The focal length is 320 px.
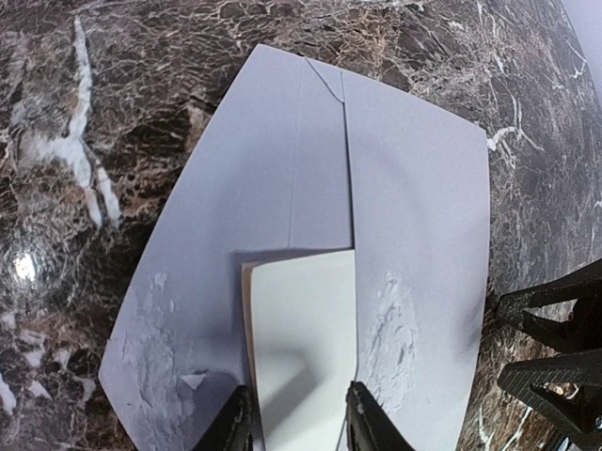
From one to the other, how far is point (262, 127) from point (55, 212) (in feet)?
0.224

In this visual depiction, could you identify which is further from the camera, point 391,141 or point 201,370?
point 391,141

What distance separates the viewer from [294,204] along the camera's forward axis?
0.102m

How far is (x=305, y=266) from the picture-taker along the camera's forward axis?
0.101 meters

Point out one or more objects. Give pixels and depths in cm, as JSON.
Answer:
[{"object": "folded cream letter", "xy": [301, 329], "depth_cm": 10.0}]

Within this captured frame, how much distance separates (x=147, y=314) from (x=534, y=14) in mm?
408

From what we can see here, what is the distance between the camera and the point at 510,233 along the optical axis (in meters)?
0.159

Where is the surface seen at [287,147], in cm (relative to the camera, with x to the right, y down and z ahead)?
(-0.2, -2.5, 10.2)

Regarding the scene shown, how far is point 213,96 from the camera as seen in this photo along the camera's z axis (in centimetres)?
9.3

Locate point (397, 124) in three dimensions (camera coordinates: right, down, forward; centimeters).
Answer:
(4.2, -4.2, 12.2)

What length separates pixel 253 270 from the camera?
94mm

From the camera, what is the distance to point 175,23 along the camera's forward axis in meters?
0.087

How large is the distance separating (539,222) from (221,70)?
8.54 inches

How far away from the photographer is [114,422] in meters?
0.078

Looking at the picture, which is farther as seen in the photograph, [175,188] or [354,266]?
[354,266]

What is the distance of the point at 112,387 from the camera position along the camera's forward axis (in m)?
0.078

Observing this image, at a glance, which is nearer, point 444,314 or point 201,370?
point 201,370

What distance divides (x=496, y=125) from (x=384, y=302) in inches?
5.07
